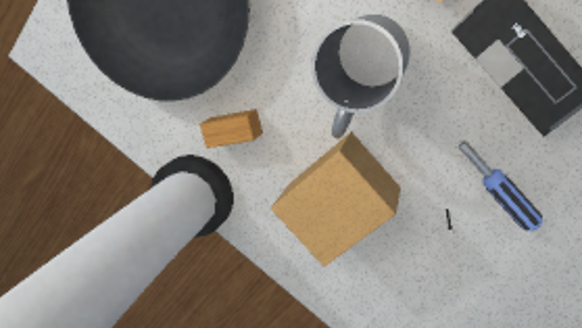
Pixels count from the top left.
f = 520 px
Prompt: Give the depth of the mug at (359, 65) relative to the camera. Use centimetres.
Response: The depth is 48.7 cm.

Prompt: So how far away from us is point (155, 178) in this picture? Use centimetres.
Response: Depth: 56.8 cm.

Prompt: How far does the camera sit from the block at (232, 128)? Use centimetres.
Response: That's 51.4 cm.

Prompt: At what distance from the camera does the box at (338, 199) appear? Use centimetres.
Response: Around 46.4 cm.

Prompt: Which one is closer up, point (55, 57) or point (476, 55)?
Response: Should be point (476, 55).

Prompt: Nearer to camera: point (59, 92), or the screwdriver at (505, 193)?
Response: It looks like the screwdriver at (505, 193) is nearer.

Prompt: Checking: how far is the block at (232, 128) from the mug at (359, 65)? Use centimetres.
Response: 13.9 cm

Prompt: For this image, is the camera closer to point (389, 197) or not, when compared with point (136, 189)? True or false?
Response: True.

